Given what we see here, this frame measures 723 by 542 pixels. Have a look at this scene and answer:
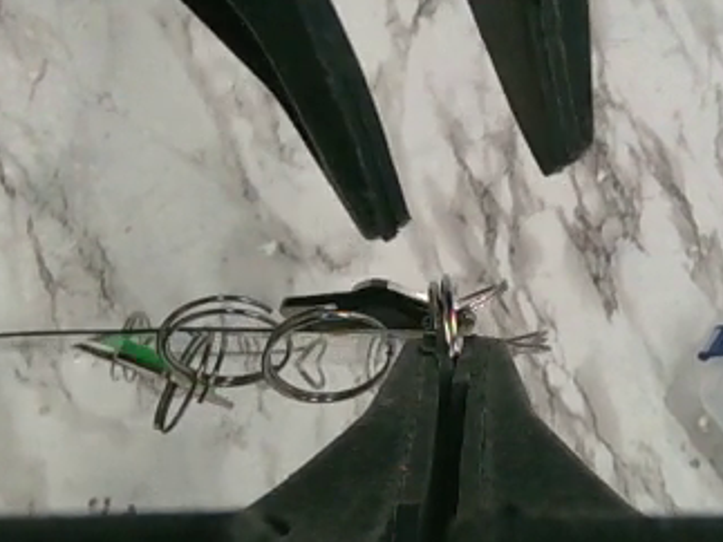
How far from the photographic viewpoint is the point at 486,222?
0.482 meters

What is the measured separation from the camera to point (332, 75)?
0.116m

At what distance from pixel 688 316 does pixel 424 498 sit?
0.499 metres

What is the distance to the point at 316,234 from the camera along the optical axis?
1.429 ft

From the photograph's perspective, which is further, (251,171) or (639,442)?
(639,442)

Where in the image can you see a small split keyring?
(446, 310)

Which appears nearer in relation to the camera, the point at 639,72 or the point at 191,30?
the point at 191,30

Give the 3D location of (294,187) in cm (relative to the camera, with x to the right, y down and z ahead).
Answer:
(-3.1, -4.1, 43.6)

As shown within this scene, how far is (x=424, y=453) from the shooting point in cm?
9.2

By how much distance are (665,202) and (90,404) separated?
1.196ft

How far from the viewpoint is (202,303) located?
0.400 m

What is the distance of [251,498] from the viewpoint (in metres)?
0.394

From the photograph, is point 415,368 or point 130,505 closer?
point 415,368

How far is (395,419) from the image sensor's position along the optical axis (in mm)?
103

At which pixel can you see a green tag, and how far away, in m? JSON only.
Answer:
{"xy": [126, 352], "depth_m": 0.378}

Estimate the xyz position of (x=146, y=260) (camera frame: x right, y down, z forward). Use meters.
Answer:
(-0.091, -0.005, 0.398)

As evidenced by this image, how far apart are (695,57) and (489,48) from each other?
511mm

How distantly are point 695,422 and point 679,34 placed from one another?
0.273 m

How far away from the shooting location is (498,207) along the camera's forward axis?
1.600 ft
